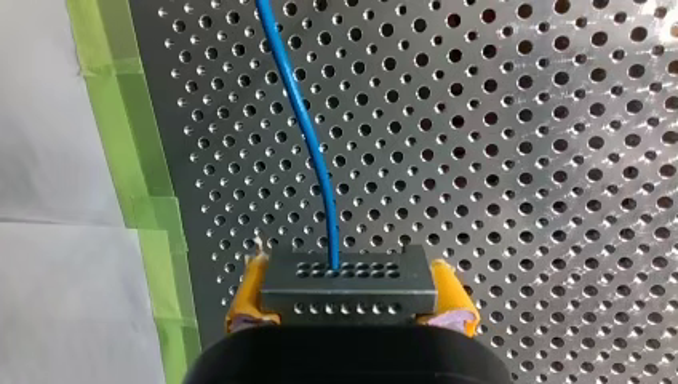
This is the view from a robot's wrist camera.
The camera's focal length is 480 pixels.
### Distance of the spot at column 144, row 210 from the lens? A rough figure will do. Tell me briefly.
That's 15 in.

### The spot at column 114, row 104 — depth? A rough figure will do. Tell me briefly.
Roughly 14 in.

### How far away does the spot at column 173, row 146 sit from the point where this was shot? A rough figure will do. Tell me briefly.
Depth: 14 in.

